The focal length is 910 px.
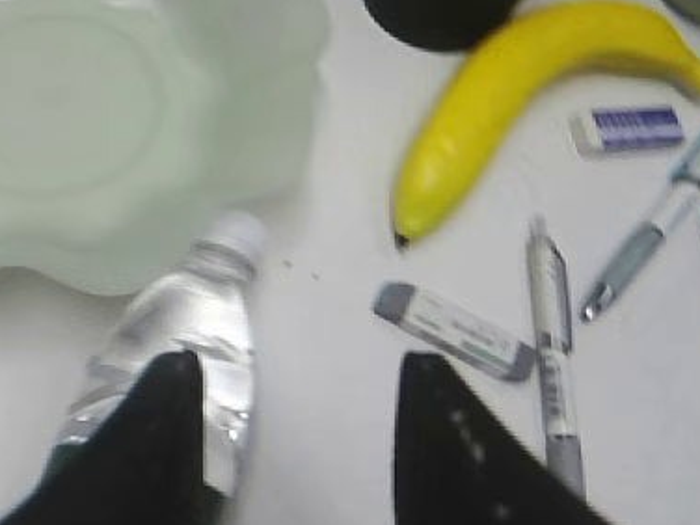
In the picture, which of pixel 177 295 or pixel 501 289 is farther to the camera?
pixel 501 289

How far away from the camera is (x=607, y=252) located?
40.6cm

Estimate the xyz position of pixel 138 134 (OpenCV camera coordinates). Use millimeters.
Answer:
(-88, -53, 375)

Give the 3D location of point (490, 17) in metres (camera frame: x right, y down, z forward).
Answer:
(0.064, -0.112, 0.416)

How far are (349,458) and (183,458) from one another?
24.8cm

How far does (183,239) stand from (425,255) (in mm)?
109

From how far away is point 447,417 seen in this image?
0.101 meters

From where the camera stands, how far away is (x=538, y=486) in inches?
3.50

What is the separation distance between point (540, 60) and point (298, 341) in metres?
0.165

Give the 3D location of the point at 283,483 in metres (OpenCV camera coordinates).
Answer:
(-0.024, 0.078, 0.334)

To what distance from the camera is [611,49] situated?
1.393ft

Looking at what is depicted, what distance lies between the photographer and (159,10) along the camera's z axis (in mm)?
402

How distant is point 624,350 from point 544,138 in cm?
10.1

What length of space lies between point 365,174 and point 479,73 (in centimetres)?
6.5

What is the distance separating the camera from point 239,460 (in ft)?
0.985

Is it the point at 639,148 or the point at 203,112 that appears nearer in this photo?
the point at 203,112

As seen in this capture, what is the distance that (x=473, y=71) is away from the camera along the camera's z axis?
39.4cm

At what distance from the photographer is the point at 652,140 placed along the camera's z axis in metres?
0.424

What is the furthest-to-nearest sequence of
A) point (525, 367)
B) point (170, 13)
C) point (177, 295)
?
point (170, 13) → point (525, 367) → point (177, 295)

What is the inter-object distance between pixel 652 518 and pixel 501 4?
21.9cm

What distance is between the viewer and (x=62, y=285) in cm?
34.2

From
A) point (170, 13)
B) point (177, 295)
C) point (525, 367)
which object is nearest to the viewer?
point (177, 295)

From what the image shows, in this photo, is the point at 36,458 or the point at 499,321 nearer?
the point at 36,458
